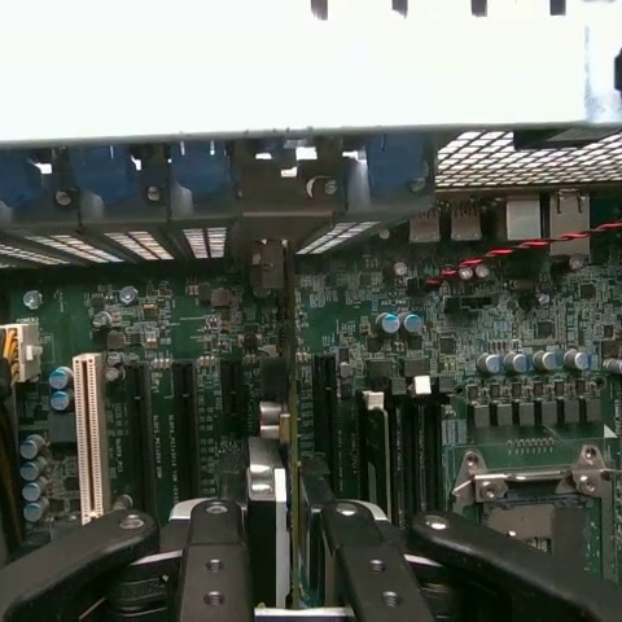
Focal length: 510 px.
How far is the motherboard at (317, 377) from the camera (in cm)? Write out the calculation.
Real span ≈ 26.5 cm
Edge pixels: (42, 358), (621, 400)
Span in pixels = sqrt((621 - 42)^2 + (400 - 358)^2) = 581 px
Depth = focal length * real span / span in pixels = 510 * 26.5 / 581 = 23.3 cm
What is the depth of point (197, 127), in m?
0.075
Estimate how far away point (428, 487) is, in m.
0.228
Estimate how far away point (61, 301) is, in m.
0.223
